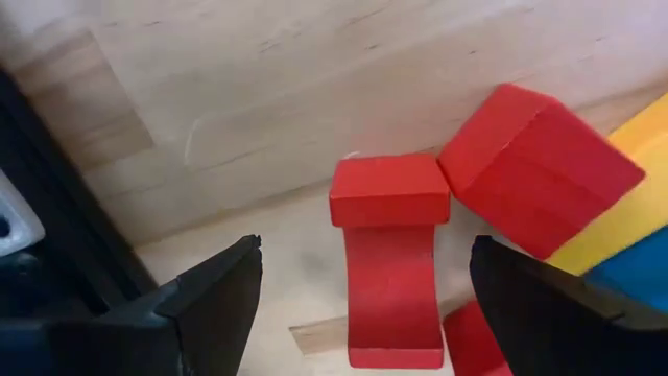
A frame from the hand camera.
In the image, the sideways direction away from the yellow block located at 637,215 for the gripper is left.
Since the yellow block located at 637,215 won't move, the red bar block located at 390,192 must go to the right in the image to meet it.
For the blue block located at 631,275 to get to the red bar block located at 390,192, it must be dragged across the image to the left.
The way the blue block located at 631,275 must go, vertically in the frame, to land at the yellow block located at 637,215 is up.
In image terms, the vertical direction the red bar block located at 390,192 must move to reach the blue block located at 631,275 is down.
